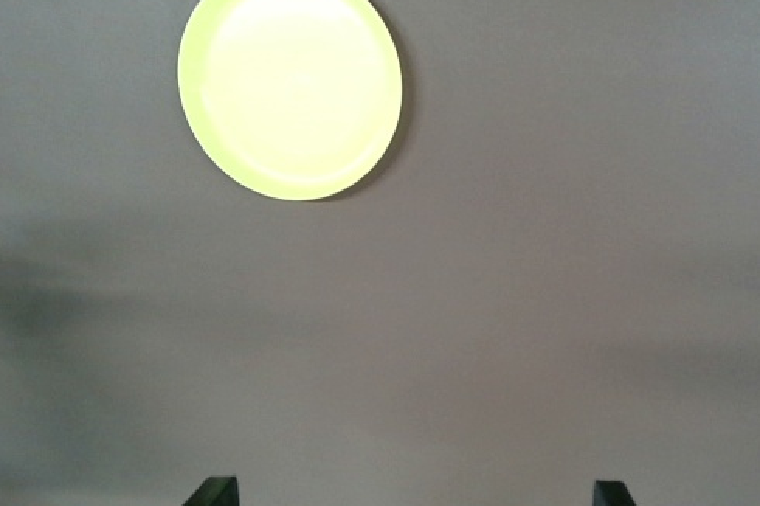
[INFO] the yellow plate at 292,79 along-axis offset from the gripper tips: 35.4 centimeters.
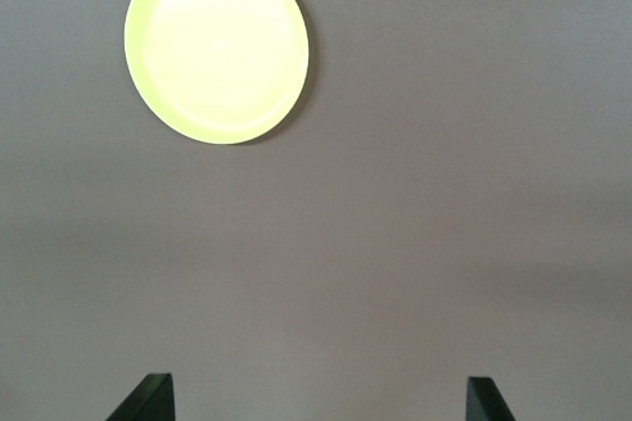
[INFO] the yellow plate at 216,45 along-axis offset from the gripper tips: 35.8 centimeters.
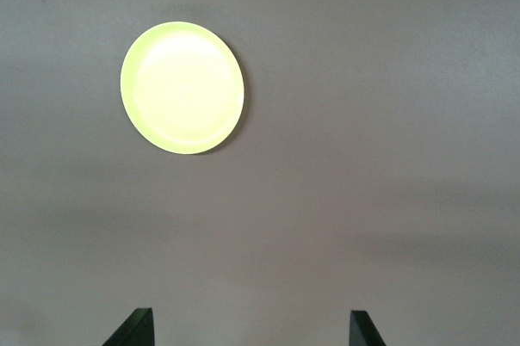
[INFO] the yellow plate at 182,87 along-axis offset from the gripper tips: 35.8 centimeters.
